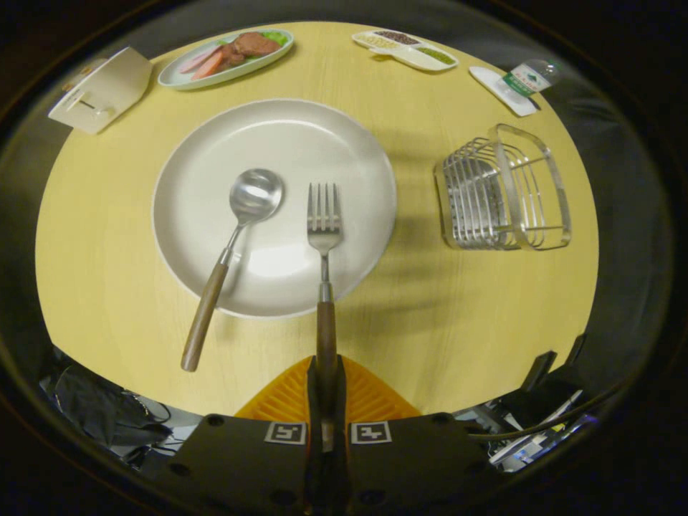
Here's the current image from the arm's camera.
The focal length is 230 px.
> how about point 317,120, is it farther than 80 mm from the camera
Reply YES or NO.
YES
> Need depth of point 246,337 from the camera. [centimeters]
18.9 cm
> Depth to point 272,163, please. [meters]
0.190 m
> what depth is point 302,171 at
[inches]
7.6 in
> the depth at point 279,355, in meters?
0.191 m
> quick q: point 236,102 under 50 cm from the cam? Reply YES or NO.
YES
